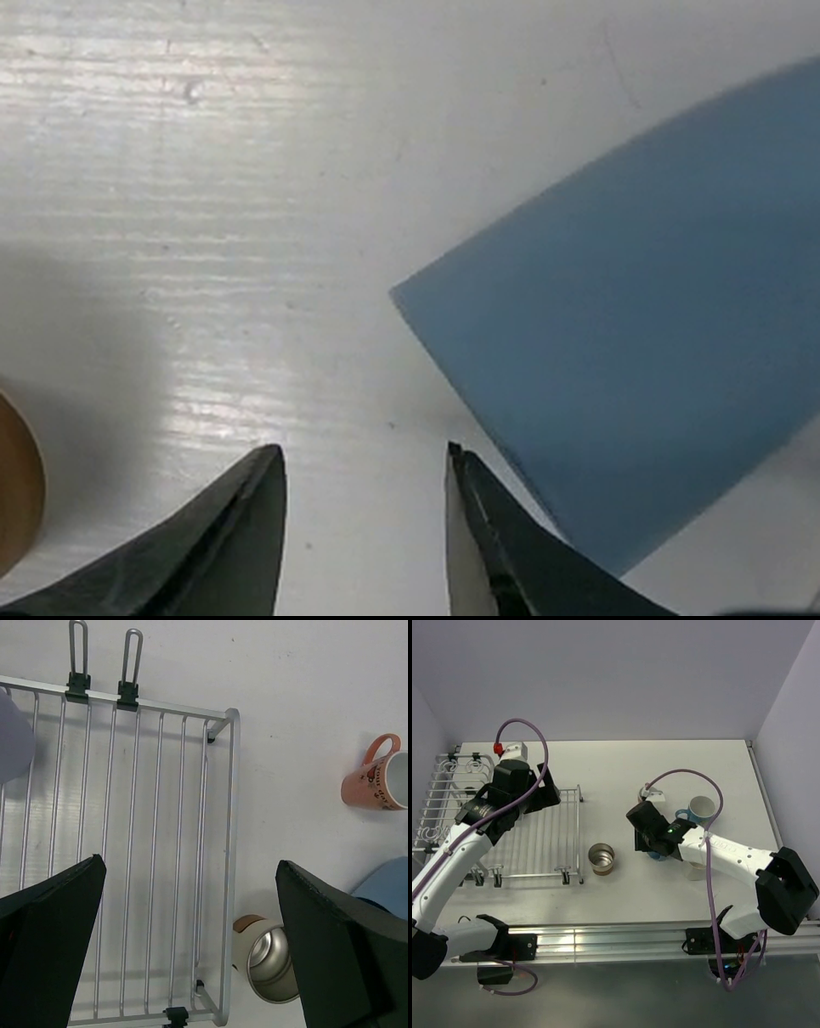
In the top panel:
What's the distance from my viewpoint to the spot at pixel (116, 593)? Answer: That's 83 millimetres.
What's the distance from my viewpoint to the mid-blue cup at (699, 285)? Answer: That's 218 millimetres.
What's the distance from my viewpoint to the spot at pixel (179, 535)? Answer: That's 101 millimetres.
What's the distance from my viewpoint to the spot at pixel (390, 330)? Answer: That's 225 millimetres.
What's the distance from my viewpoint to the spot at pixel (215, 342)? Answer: That's 227 millimetres.
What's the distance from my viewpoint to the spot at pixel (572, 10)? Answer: That's 212 millimetres.
